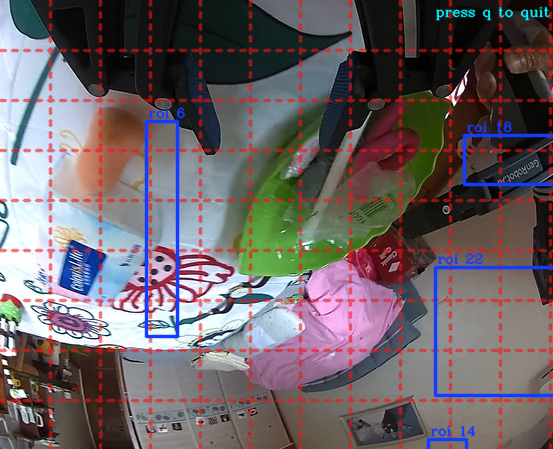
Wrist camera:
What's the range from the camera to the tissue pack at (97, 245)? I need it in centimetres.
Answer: 12.6
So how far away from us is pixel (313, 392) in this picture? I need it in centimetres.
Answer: 262.2
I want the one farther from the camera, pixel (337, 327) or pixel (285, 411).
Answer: pixel (285, 411)
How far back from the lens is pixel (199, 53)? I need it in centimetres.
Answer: 11.2
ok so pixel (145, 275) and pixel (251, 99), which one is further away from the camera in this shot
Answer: pixel (145, 275)
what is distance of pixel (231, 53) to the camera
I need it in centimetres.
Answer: 11.9
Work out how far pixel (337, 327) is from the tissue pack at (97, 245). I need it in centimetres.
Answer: 139.8
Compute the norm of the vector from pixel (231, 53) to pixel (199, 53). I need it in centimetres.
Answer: 2.0
